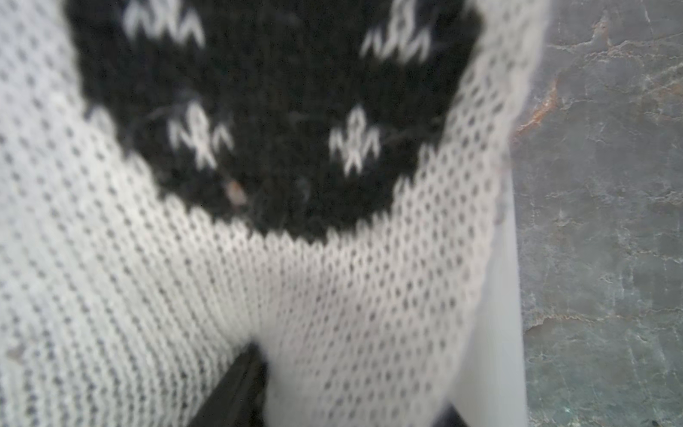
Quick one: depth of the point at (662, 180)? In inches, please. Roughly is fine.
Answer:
9
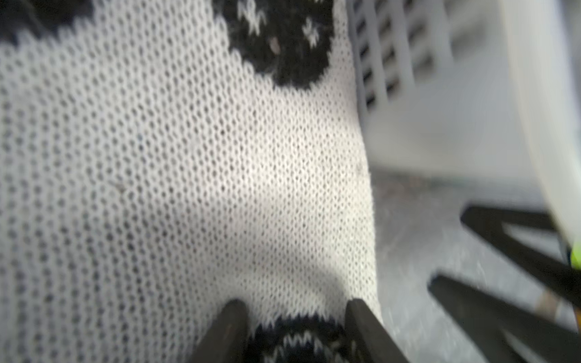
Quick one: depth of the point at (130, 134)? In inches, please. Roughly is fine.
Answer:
3
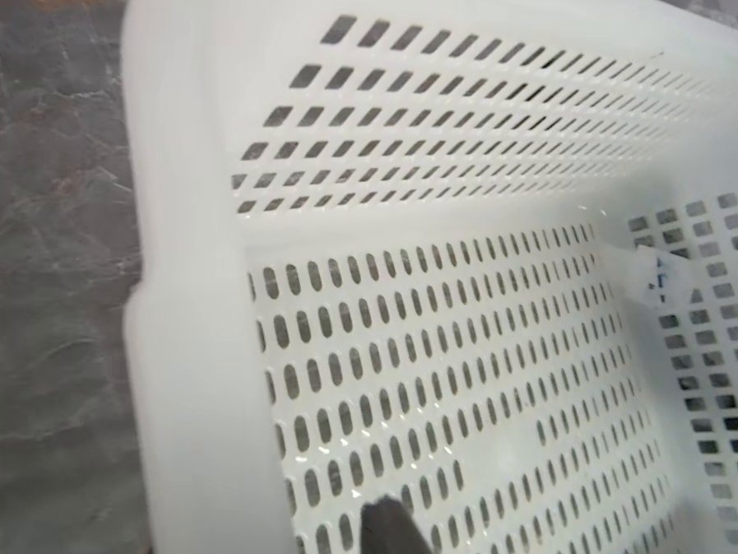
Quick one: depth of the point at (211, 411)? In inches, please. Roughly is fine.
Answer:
3
